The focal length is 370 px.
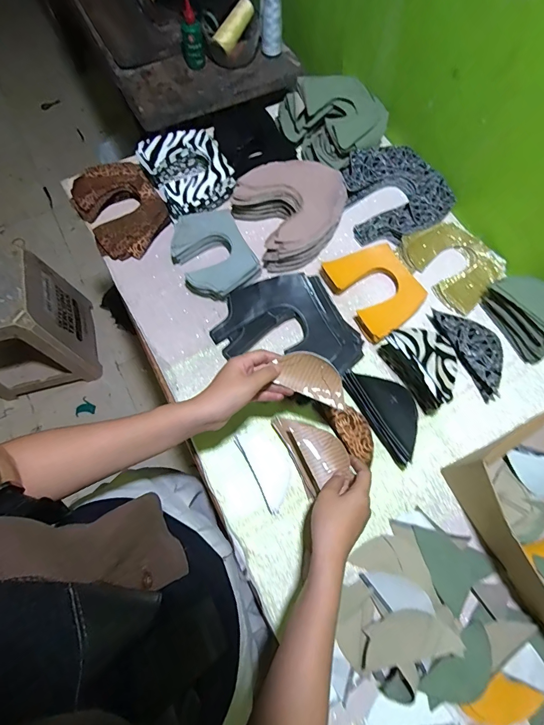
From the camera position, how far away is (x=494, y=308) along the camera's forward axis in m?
0.605

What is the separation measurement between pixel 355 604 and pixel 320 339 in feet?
1.166

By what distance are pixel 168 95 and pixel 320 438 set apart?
2.585ft

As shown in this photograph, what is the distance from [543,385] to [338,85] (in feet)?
2.064

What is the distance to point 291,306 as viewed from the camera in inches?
23.07

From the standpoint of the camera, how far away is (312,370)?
1.502 feet

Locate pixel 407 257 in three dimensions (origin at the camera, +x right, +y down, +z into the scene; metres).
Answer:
(0.236, -0.182, 0.639)

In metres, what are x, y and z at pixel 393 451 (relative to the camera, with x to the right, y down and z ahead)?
(0.174, 0.128, 0.527)

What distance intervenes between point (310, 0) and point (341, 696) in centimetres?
119.5

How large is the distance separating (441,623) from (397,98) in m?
0.832

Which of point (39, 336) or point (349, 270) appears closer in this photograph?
point (349, 270)

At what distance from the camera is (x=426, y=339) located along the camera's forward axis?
51.3 cm

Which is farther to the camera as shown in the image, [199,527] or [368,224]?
[368,224]

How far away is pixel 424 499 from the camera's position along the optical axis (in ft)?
1.676

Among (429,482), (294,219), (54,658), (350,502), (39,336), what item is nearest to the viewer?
(54,658)

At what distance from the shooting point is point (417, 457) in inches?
21.04

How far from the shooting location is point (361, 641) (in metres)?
0.448

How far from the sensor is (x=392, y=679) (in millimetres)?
421

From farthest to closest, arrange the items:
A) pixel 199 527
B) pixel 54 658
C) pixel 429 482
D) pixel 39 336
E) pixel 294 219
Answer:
pixel 39 336 > pixel 294 219 > pixel 429 482 > pixel 199 527 > pixel 54 658

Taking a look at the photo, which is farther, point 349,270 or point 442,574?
point 349,270

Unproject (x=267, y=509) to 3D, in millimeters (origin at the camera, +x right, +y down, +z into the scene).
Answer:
(-6, 202, 506)

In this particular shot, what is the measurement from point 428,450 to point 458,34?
0.602 metres

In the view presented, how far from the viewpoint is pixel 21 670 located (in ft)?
0.563
